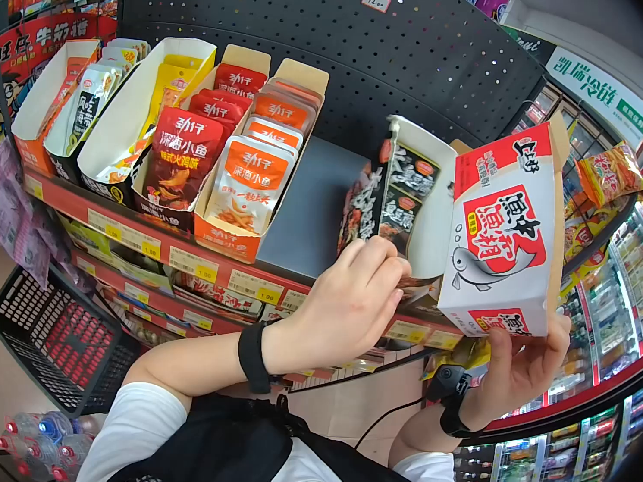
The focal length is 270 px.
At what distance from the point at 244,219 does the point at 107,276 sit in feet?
1.32

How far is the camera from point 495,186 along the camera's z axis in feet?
0.65

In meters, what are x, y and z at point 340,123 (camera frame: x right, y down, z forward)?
(0.036, -0.202, 0.428)

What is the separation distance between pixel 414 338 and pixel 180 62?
1.656 feet

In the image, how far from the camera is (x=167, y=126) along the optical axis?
8.17 inches

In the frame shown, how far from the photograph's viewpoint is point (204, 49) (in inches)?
9.89

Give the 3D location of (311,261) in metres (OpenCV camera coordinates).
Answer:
(-0.012, 0.024, 0.307)

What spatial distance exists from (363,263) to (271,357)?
110 millimetres

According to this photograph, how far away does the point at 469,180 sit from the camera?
0.23 metres

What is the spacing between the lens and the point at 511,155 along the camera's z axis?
197mm

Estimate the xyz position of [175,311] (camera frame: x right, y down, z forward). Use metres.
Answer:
(-0.281, 0.142, 0.449)

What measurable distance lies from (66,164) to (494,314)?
439mm

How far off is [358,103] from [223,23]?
0.26 m

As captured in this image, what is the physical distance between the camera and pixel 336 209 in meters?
0.36

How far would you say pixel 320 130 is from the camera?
0.45 meters

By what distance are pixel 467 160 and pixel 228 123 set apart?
266 millimetres

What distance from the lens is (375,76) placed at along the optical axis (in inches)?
13.80

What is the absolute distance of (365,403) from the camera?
1333mm
